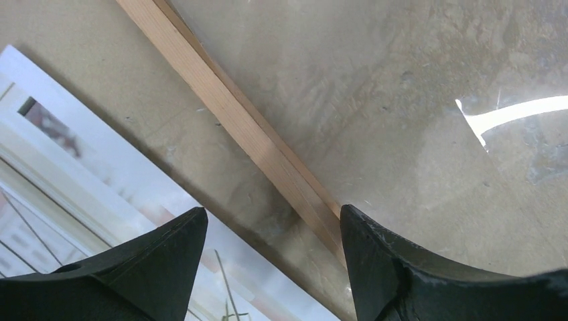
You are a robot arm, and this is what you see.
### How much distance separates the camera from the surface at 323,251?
around 17.4 cm

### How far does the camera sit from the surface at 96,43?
around 16.9 cm

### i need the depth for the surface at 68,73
around 17.0 cm

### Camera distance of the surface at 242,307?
around 17.3 cm

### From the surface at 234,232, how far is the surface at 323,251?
around 5.5 cm

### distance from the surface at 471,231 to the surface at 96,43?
around 25.0 cm

